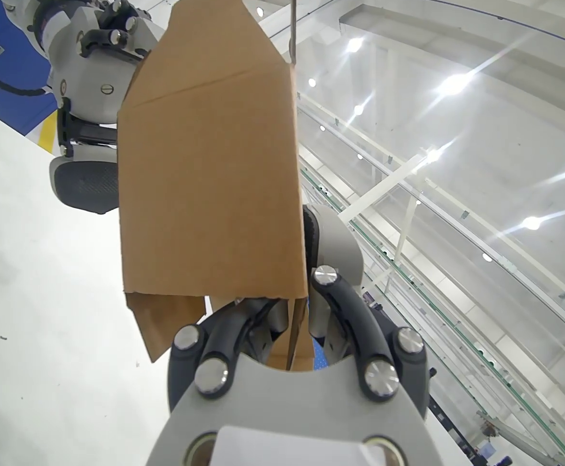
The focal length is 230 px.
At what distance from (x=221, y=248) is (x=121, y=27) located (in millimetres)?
164

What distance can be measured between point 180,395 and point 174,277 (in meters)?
0.044

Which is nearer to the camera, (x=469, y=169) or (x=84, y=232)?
(x=84, y=232)

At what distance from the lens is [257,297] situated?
0.087 m

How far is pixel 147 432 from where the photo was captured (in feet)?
1.178

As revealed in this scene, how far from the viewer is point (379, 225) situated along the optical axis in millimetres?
5755

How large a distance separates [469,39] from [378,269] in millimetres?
4879

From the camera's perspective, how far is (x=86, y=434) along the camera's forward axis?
11.23 inches

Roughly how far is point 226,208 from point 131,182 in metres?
0.045

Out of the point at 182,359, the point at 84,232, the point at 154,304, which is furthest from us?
the point at 84,232

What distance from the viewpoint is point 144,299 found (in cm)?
11.4

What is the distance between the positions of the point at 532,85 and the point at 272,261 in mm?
4448

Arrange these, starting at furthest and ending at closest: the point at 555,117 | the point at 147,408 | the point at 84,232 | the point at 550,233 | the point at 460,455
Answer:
1. the point at 550,233
2. the point at 555,117
3. the point at 460,455
4. the point at 84,232
5. the point at 147,408

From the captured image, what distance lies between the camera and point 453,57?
3037mm

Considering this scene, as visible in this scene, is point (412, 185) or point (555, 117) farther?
point (412, 185)

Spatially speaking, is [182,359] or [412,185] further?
[412,185]

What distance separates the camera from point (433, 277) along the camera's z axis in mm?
5362

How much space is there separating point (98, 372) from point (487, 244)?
5.283 m

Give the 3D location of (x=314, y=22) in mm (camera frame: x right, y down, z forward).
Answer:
(599, -3799, 3812)

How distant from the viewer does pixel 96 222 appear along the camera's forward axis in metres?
0.571

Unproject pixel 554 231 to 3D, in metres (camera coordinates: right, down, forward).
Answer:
(4.031, -0.012, 2.958)

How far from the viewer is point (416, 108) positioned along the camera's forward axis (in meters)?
3.791

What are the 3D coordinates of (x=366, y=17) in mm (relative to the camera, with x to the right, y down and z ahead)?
(1556, -3974, 3812)
